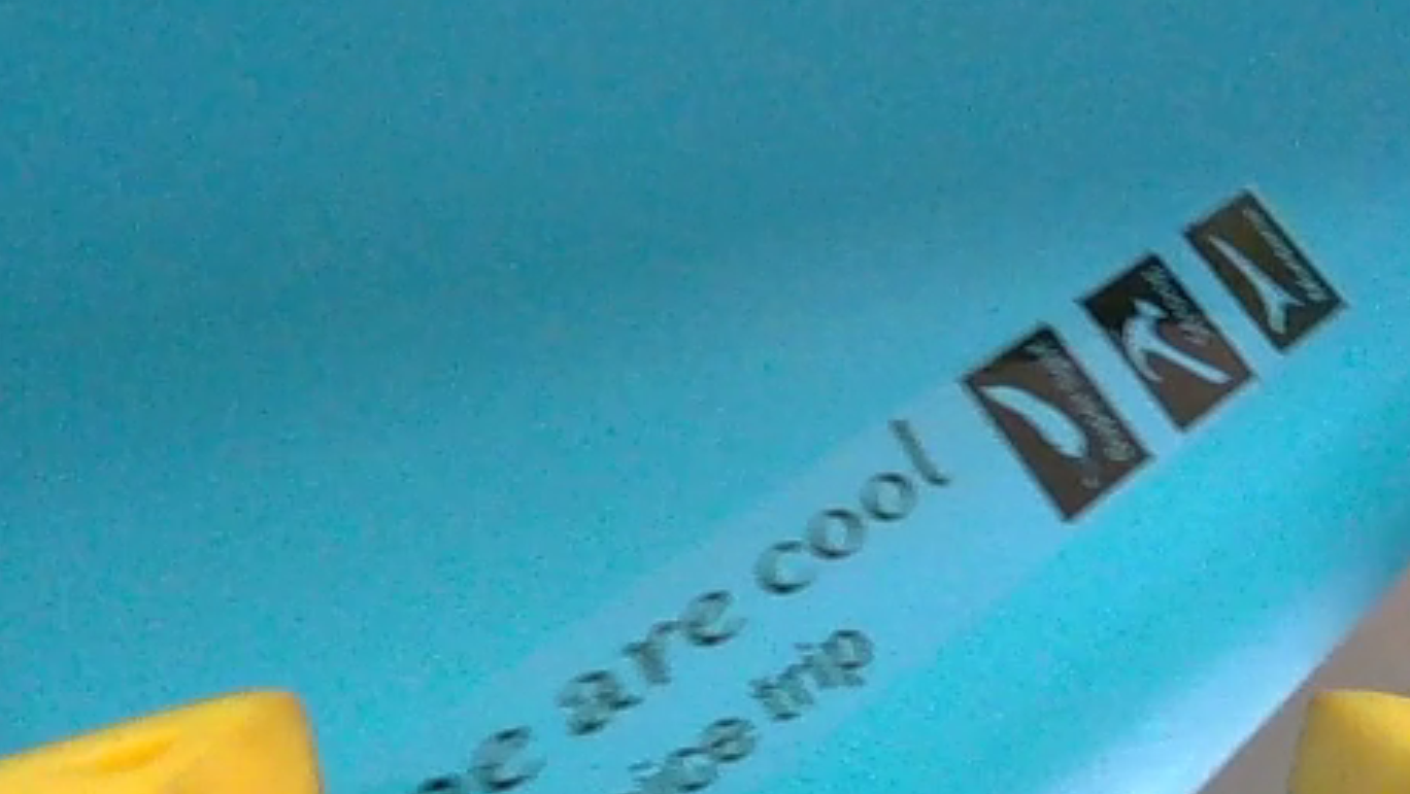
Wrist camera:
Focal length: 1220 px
**Question:** How far is the small dark label @ (1043, 403) from me, looking through this camera? (in inches)
**Answer:** 7.6 inches.

**Question:** So how long's the small dark label @ (1043, 403)? (in inches)
**Answer:** 1.1 inches.

